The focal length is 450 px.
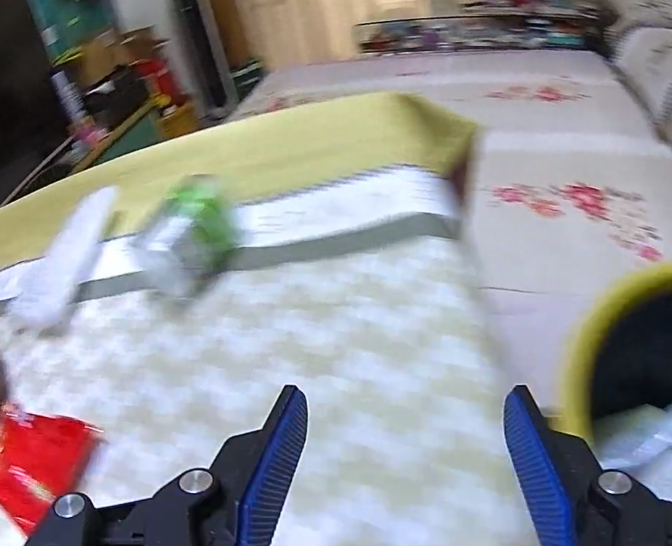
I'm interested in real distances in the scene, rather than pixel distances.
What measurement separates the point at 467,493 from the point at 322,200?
0.215 m

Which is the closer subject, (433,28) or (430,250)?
(430,250)

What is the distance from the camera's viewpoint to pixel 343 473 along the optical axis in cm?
17.5

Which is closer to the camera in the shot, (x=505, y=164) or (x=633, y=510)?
(x=633, y=510)

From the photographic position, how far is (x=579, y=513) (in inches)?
2.49

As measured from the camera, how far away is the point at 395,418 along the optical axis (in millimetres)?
188

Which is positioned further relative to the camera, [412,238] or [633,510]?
[412,238]

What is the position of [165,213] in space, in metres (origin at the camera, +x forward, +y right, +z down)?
(0.273, -0.111, -0.038)

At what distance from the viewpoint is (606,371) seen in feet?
0.889

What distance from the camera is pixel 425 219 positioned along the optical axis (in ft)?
0.885

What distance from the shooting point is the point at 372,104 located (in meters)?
0.371

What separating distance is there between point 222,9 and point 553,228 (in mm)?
2366

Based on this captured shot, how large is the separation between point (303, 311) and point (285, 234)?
7.1 centimetres

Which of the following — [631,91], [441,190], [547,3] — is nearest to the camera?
[441,190]

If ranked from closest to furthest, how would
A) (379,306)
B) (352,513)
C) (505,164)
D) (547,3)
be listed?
(352,513) → (379,306) → (505,164) → (547,3)

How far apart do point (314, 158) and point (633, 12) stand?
1814mm

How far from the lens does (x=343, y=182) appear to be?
31.7cm

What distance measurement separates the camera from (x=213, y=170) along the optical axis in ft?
1.222

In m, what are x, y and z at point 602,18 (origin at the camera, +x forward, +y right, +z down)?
(1.658, 1.259, -1.300)

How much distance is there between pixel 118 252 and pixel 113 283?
0.039m

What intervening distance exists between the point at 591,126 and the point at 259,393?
1.494 meters

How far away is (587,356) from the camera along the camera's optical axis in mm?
228

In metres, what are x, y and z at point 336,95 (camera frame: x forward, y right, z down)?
(1.885, -0.015, -0.792)
